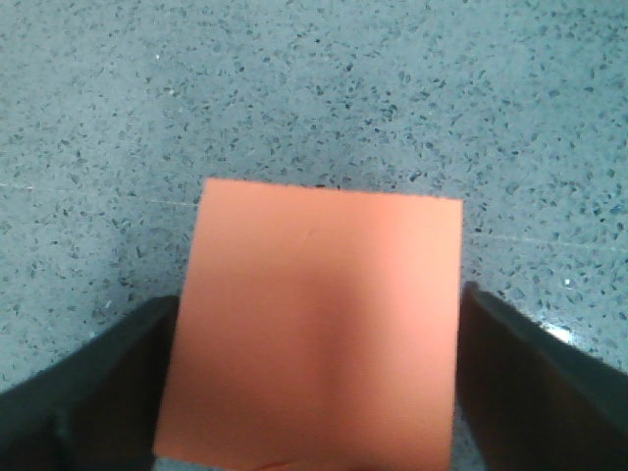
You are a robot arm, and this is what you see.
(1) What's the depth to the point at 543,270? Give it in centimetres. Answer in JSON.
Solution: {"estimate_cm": 15.2}
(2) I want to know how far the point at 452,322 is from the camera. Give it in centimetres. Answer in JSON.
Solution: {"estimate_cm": 9.6}
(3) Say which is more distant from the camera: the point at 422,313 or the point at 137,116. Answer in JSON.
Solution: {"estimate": "point at 137,116"}
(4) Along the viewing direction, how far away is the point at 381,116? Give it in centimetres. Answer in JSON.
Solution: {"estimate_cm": 17.5}
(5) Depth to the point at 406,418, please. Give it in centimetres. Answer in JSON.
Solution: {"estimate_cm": 9.2}
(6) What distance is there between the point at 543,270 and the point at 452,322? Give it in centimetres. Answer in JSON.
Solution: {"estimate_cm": 7.2}
